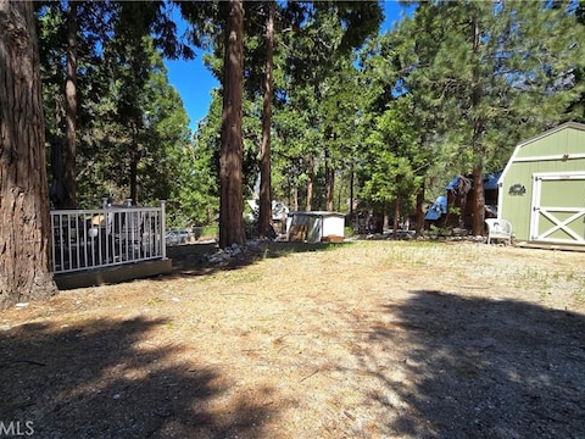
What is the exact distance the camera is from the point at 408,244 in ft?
36.8

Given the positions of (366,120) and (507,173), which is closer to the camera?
(507,173)

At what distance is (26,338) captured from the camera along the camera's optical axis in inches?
119

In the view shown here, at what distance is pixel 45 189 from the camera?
13.7 feet

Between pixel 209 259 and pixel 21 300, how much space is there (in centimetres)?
400

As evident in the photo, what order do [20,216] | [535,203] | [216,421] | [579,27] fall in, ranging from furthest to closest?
1. [579,27]
2. [535,203]
3. [20,216]
4. [216,421]

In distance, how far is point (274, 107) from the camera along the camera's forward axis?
2147 cm

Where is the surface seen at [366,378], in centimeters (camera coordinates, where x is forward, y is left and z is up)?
(249, -51, -110)

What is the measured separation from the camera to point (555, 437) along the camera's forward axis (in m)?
1.91

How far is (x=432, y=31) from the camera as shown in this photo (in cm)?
1365

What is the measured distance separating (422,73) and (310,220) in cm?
806

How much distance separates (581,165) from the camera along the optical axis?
365 inches

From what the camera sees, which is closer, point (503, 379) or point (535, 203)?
point (503, 379)

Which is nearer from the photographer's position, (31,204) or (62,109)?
(31,204)

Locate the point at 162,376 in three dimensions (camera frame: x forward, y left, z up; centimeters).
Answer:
(243, 88, -106)

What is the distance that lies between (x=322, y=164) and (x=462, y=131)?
36.9 feet

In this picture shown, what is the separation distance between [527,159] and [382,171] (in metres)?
7.75

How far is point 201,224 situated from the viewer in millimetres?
28036

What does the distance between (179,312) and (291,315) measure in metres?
1.20

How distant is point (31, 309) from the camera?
3755 mm

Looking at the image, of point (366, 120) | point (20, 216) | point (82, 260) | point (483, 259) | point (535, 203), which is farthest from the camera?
point (366, 120)

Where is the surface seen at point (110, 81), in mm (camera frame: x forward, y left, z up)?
(14640, 7456, 5659)

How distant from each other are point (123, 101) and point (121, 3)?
26.7 feet
